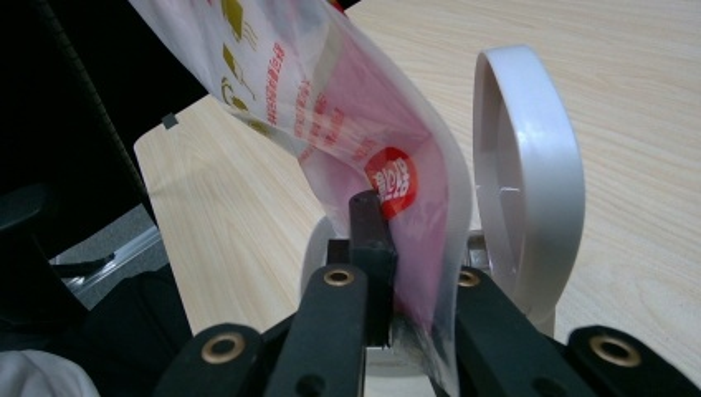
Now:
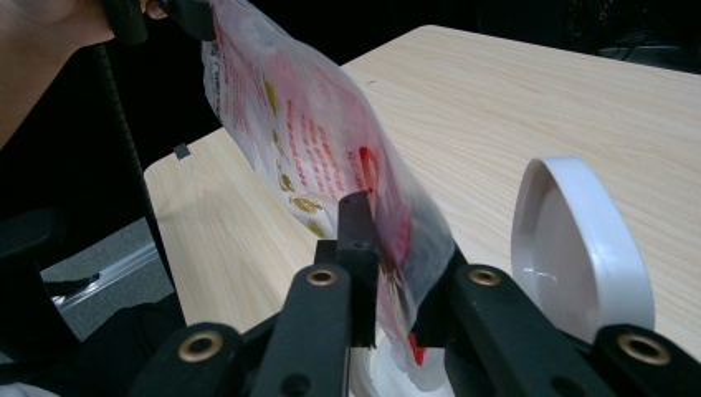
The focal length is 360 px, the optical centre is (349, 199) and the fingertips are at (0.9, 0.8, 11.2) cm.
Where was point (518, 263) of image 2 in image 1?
[483, 184]
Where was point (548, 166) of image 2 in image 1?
[489, 58]
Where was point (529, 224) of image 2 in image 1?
[491, 142]
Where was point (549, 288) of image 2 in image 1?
[511, 204]
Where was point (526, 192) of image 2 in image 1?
[480, 101]
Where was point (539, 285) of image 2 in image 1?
[503, 201]
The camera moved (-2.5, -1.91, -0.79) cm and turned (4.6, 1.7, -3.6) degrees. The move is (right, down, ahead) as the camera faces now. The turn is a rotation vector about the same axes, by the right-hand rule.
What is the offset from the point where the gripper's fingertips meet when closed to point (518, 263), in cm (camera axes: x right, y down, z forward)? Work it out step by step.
In image 1: (483, 184)
Lens distortion: small
Without the rotation = (483, 184) rotated by (-4.6, -1.7, 3.6) degrees = (471, 221)
Shift in x = 471 - 518 = -47 px
Pixels from centre = 471 - 349 = 122 px
Depth = (focal length × move right - pixels from centre × move ahead) / shift = (360 × (-2.5) - 122 × (-0.79)) / (-47) = (-900 - (-96.38)) / (-47) = -803.62 / (-47) = 17.1 cm
Right of the camera = (x - centre x) × depth / focal length = (518 - 349) × 17.1 / 360 = 8.0 cm
Down from the camera = (y - centre y) × depth / focal length = (263 - 199) × 17.1 / 360 = 3.0 cm
Offset = (right, down, depth) - fingertips = (8.0, 3.0, 17.1) - (0.9, 0.8, 11.2) = (7.1, 2.2, 5.9) cm
Between the fingers? no
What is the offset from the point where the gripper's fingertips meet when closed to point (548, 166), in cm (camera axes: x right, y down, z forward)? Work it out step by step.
In image 1: (489, 58)
Lens distortion: small
Without the rotation = (489, 58) rotated by (-4.6, -1.7, 3.6) degrees = (481, 100)
Shift in x = 481 - 548 = -67 px
Pixels from centre = 481 - 349 = 132 px
Depth = (focal length × move right - pixels from centre × move ahead) / shift = (360 × (-2.5) - 132 × (-0.79)) / (-67) = (-900 - (-104.28)) / (-67) = -795.72 / (-67) = 11.9 cm
Right of the camera = (x - centre x) × depth / focal length = (548 - 349) × 11.9 / 360 = 6.6 cm
Down from the camera = (y - centre y) × depth / focal length = (166 - 199) × 11.9 / 360 = -1.1 cm
Offset = (right, down, depth) - fingertips = (6.6, -1.1, 11.9) - (0.9, 0.8, 11.2) = (5.7, -1.9, 0.7) cm
Between the fingers? no
